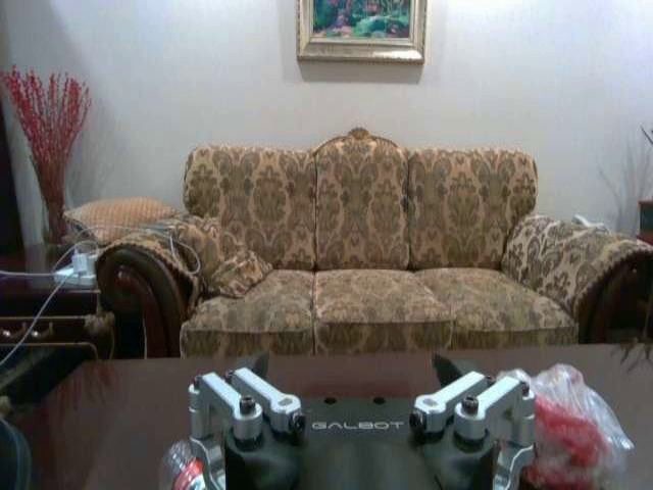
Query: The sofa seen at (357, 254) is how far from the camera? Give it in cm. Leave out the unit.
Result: 188.8
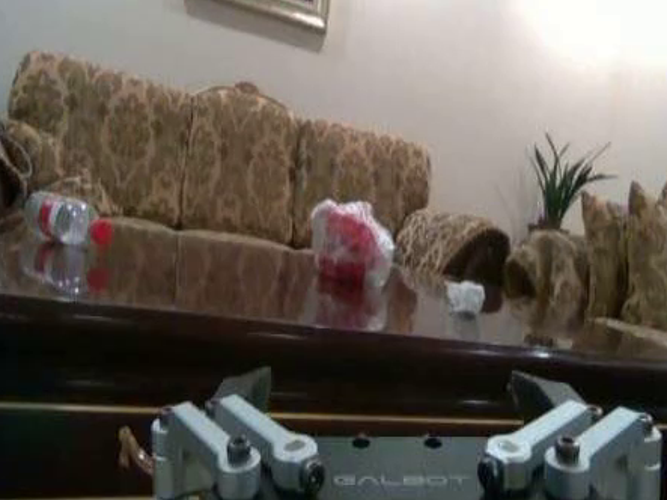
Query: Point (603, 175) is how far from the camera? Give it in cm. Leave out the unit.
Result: 331.3
